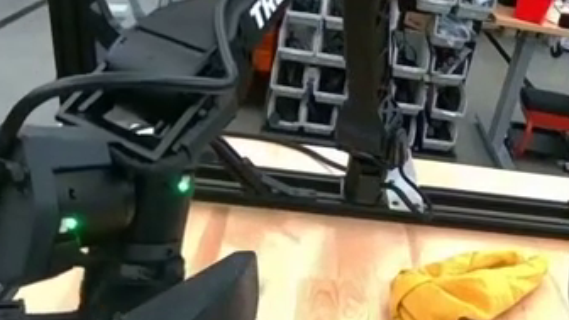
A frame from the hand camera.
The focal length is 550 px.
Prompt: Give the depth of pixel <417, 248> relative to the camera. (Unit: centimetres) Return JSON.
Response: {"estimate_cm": 68.9}

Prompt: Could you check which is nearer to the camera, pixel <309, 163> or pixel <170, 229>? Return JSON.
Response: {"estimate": "pixel <170, 229>"}

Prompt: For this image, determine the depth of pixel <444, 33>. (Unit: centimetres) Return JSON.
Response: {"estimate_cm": 216.2}

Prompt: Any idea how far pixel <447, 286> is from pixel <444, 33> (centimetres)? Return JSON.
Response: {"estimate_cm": 180.1}

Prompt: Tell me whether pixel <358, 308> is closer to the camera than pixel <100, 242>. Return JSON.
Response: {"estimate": false}

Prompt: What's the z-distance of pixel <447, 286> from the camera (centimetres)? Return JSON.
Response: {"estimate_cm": 54.8}

